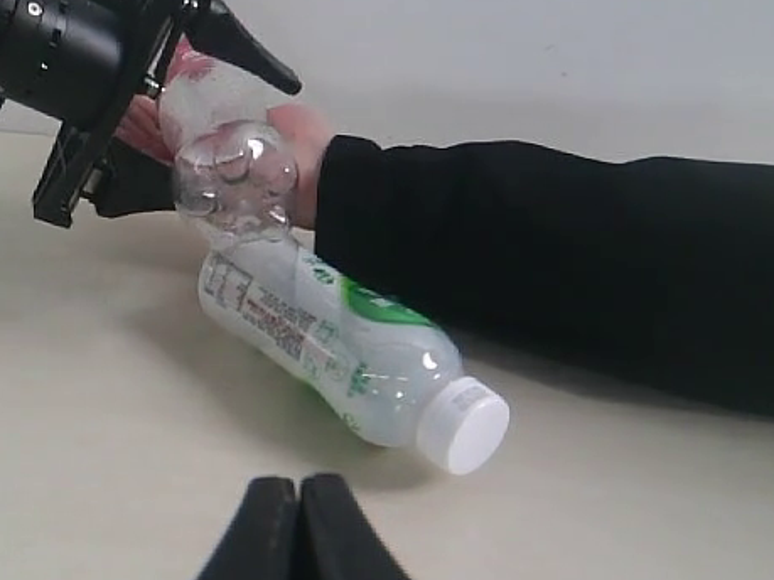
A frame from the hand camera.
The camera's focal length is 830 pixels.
Tell me how much farther the gripper must advance to line up with the black jacket. [m]
0.278 m
which way to nudge the arm for the black jacket, left or right
right
